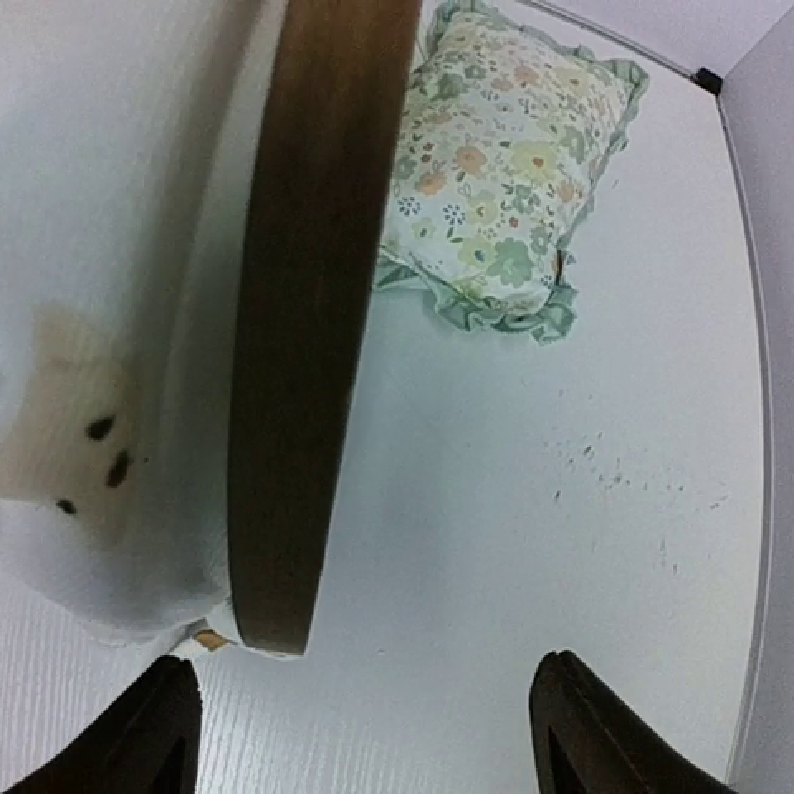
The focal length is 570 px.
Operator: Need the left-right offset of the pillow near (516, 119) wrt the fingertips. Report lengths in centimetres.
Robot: Right 8.6 cm
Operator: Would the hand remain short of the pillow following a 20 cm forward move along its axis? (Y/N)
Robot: Y
